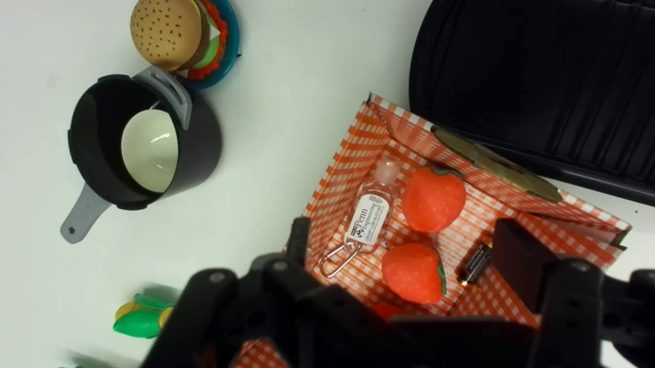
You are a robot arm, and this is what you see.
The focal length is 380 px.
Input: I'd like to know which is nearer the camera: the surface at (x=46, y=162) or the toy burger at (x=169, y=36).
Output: The toy burger at (x=169, y=36)
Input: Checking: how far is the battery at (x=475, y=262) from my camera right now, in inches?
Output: 12.8in
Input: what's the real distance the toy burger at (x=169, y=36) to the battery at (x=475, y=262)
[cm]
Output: 32.3cm
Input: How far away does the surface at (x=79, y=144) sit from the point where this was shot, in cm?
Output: 33.7cm
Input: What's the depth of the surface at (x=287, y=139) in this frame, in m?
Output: 0.372m
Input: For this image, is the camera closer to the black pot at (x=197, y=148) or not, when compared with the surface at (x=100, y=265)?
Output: Yes
